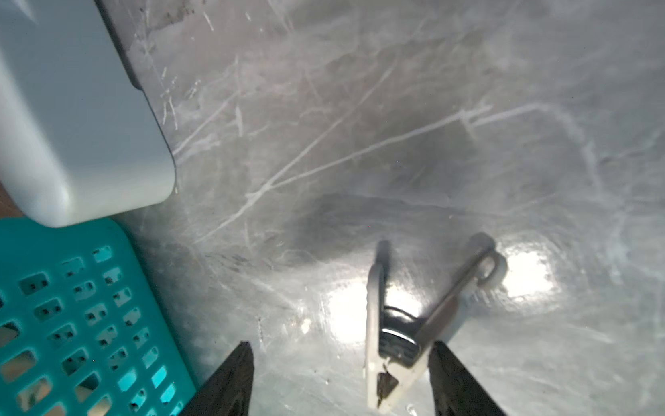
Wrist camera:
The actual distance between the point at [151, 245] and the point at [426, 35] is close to 16 cm.
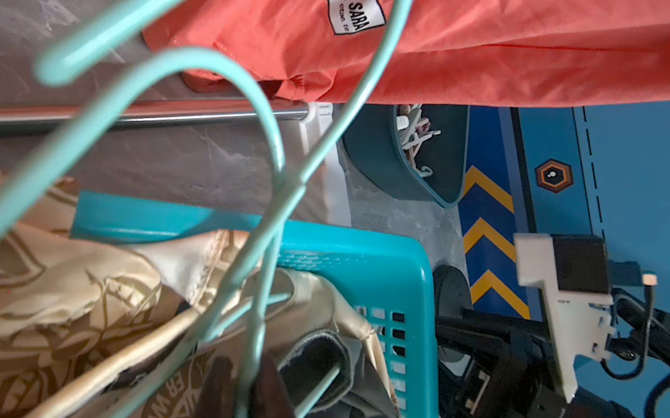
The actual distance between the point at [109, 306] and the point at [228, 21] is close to 18 cm.
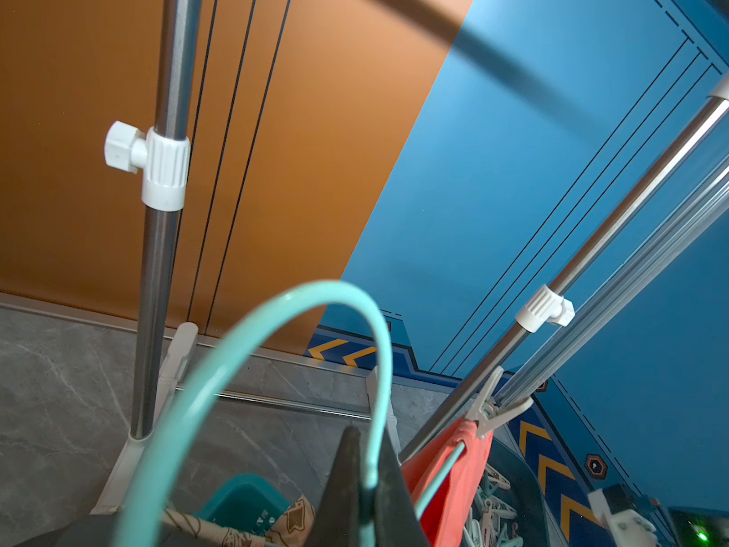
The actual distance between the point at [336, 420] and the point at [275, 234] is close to 34 cm.
